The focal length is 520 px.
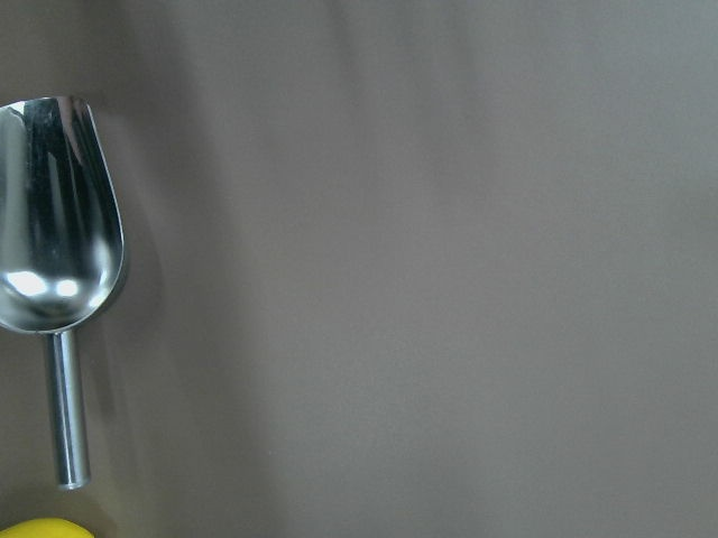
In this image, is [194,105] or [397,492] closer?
[194,105]

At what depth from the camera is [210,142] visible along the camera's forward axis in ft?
1.11

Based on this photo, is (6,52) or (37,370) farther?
(37,370)

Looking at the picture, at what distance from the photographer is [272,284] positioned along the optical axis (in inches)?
13.78

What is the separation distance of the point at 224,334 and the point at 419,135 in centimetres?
18.7

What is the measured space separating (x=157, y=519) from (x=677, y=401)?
378 millimetres

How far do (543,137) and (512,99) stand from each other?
0.106 ft

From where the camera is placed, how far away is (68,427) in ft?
1.00

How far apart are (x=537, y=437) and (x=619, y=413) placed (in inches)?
2.36

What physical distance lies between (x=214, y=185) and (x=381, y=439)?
0.686ft

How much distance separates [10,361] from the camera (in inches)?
13.96

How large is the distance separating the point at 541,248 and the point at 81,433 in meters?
0.31

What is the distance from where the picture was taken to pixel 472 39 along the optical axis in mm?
330

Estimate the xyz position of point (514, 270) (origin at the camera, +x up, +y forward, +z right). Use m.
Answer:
(-0.002, 0.351, 0.104)

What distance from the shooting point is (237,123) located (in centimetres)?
33.6

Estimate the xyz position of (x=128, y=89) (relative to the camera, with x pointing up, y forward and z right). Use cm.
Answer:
(11.4, 33.2, -14.9)

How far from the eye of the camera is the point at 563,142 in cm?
34.0

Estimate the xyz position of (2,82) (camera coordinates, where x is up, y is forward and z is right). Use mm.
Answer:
(119, 330, -229)

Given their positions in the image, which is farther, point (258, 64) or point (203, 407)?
point (203, 407)

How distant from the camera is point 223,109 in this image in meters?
0.33

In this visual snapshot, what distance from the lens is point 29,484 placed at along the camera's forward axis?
1.203ft
